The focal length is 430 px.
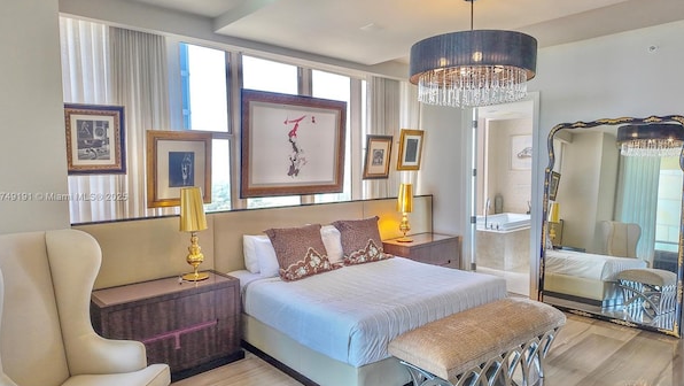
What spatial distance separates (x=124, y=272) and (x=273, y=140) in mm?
1792

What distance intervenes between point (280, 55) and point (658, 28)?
3541 millimetres

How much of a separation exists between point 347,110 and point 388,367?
3.04 m

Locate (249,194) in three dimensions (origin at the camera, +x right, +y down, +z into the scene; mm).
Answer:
(-893, 17, 4149)

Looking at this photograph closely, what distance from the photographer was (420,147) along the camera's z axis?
5.59m

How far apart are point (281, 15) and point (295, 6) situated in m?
0.24

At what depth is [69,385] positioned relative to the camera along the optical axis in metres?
2.15

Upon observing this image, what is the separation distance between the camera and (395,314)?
2.75m

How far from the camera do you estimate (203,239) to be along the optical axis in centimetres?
368

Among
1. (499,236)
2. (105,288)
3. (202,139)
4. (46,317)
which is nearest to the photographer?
(46,317)

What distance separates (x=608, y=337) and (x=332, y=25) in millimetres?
3675

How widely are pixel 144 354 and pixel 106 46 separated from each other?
2415mm

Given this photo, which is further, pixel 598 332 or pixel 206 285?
pixel 598 332

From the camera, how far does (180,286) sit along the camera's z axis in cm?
319

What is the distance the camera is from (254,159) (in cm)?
414

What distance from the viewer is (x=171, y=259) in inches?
138

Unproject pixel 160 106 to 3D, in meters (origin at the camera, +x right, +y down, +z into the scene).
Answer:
(-1.53, -0.73, 3.64)

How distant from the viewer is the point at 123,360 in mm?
2254

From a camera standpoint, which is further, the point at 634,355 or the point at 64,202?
the point at 634,355

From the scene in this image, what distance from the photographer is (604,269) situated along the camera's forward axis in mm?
4281

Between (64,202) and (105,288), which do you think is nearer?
(64,202)

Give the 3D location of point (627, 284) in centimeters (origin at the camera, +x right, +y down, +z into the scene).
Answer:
(278, 89, 413)

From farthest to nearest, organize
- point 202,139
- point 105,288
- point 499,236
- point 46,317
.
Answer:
point 499,236, point 202,139, point 105,288, point 46,317
